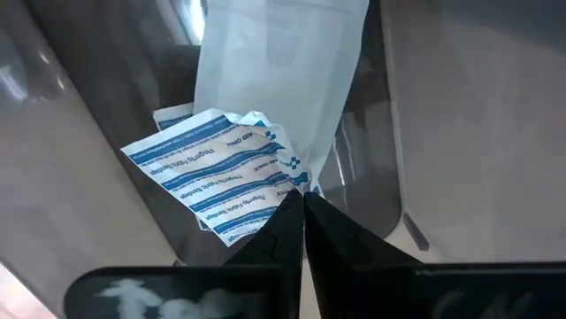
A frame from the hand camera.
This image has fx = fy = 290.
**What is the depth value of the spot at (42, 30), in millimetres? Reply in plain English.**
Relative to the camera, the spot at (42, 30) sits at a depth of 107 millimetres.

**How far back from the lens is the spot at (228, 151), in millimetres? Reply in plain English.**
Measured from the camera, the spot at (228, 151) is 111 millimetres away.

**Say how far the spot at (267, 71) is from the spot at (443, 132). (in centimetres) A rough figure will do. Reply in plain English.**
The estimated distance from the spot at (443, 132) to the spot at (267, 71) is 8 centimetres.

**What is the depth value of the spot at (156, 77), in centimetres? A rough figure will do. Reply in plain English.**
The spot at (156, 77) appears at a camera distance of 11 centimetres.

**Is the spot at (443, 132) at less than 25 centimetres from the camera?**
yes

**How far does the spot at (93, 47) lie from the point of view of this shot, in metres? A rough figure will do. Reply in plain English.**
Seen from the camera, the spot at (93, 47) lies at a depth of 0.11 metres.

